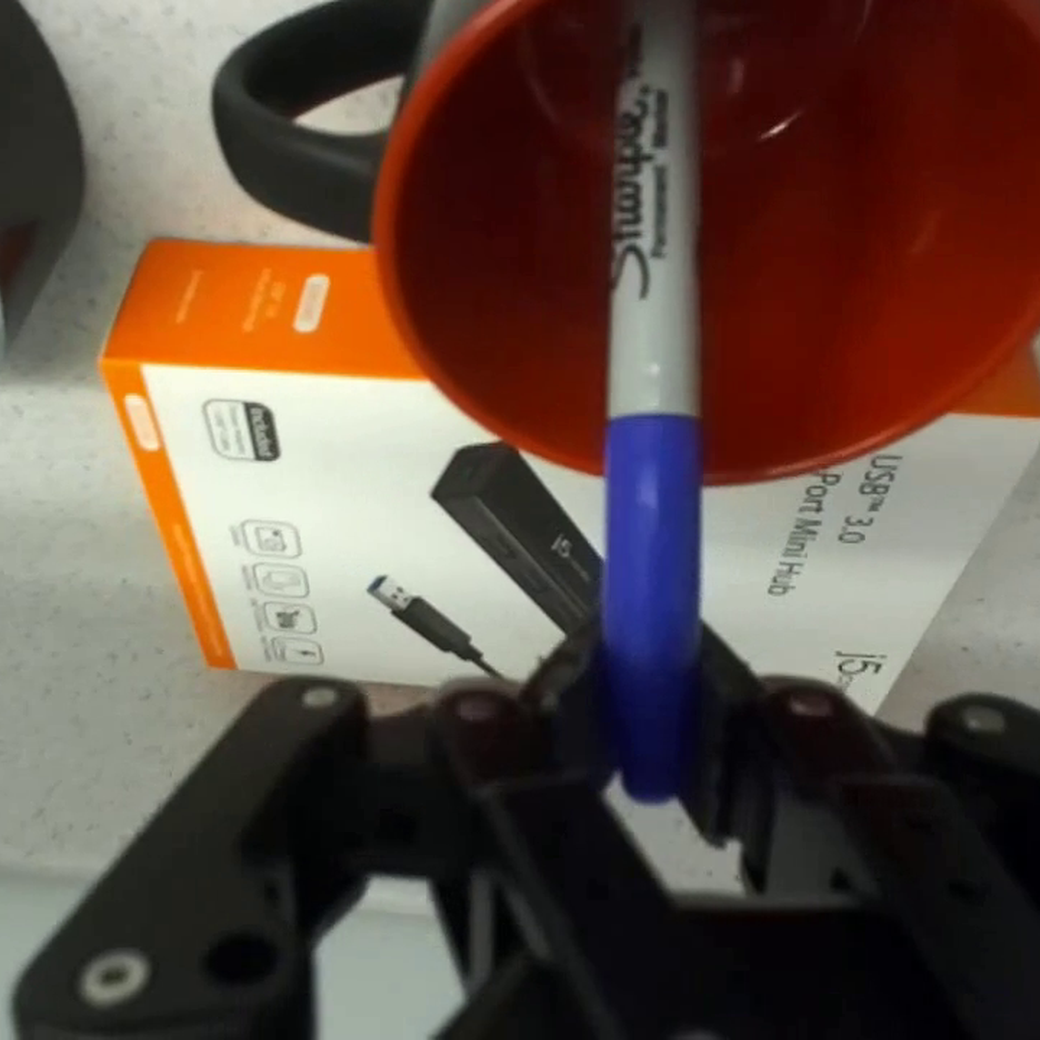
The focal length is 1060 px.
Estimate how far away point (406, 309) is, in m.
0.147
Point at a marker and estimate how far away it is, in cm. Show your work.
Pixel: (652, 533)
Opposite edges: (607, 400), (698, 401)
Span in pixels = sqrt((698 - 607)^2 + (401 - 400)^2) = 91 px
Physical span ≈ 1.3 cm
Distance = focal length * physical span / span in pixels = 1060 * 1.3 / 91 = 15.1 cm
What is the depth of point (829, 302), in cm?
17.3
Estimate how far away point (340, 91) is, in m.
0.176
